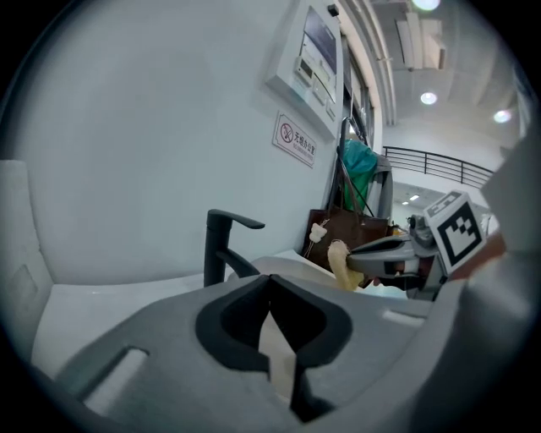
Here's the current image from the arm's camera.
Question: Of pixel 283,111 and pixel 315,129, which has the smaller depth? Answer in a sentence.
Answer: Of pixel 283,111 and pixel 315,129, nearest the camera position is pixel 283,111.

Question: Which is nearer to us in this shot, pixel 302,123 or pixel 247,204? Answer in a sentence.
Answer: In the depth comparison of pixel 302,123 and pixel 247,204, the closer one is pixel 247,204.

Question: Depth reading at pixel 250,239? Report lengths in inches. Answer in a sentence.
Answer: Seen from the camera, pixel 250,239 lies at a depth of 15.2 inches.

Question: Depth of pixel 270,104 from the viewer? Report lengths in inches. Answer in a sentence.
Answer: The distance between the lens and pixel 270,104 is 12.0 inches.

